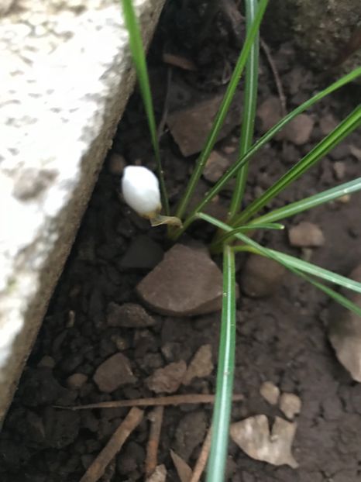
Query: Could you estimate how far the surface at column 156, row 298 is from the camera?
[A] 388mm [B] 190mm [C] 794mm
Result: A
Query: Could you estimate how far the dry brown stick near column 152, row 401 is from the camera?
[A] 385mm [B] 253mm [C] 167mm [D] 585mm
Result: A
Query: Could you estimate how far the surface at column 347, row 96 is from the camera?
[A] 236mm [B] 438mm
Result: B
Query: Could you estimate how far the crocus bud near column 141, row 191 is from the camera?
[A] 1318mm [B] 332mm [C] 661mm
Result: B
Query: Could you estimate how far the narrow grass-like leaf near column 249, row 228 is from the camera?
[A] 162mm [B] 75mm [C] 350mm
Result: C
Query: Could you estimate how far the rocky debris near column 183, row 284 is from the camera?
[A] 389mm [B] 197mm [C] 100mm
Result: A
